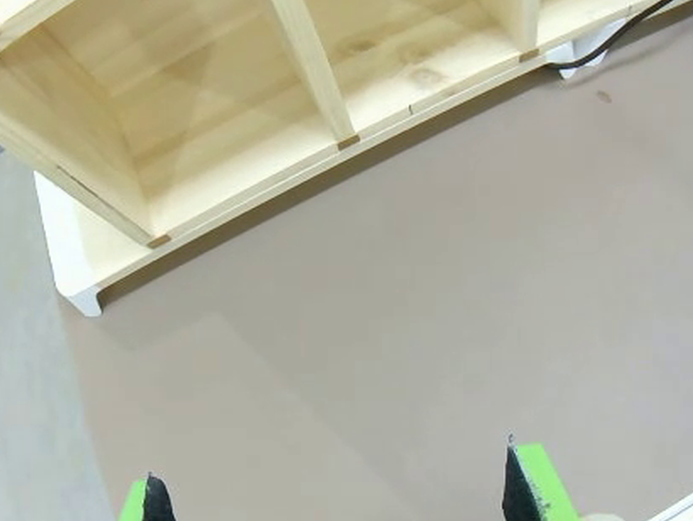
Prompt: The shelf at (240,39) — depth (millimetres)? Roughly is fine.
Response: 587

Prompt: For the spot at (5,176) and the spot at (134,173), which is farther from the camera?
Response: spot at (5,176)

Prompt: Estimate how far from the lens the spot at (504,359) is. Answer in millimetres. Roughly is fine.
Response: 504

